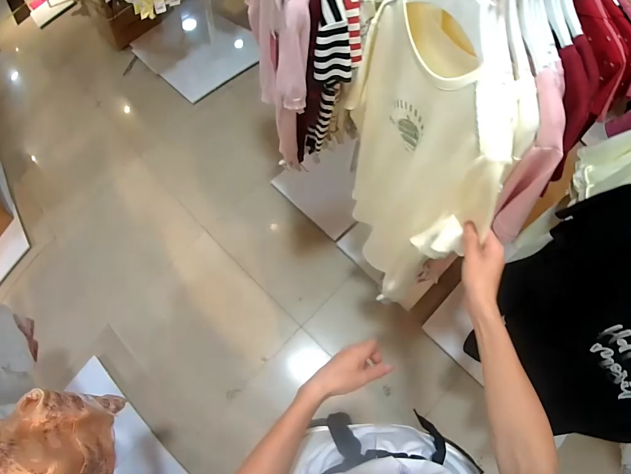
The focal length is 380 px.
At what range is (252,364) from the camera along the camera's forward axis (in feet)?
4.72

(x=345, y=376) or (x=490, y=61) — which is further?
(x=345, y=376)

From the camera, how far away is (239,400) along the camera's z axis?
137.8cm

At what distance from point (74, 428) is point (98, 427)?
82 millimetres

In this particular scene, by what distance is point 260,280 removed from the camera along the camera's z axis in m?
1.61

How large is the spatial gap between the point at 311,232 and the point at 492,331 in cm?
126.4

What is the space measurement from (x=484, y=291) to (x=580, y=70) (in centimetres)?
39.8

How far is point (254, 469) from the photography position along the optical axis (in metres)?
0.40

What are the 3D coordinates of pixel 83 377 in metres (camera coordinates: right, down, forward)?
(-1.043, 0.563, 1.366)

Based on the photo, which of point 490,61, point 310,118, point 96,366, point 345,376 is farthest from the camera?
point 96,366

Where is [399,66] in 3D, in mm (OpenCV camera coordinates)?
(136, -302, 611)

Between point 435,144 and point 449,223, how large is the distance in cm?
11.9

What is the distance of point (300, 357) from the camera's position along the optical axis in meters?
1.42

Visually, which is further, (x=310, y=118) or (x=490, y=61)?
(x=310, y=118)

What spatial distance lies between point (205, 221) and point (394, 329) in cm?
94.9

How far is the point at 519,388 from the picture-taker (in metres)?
0.39

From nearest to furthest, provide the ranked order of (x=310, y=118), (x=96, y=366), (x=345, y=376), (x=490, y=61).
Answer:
1. (x=490, y=61)
2. (x=345, y=376)
3. (x=310, y=118)
4. (x=96, y=366)

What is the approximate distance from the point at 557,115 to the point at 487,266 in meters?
0.23

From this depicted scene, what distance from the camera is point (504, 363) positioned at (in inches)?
16.15

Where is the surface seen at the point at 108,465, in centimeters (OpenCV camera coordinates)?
(-49.4, 48.5, 65.5)

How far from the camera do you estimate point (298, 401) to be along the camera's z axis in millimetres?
471

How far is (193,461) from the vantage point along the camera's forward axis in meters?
1.29
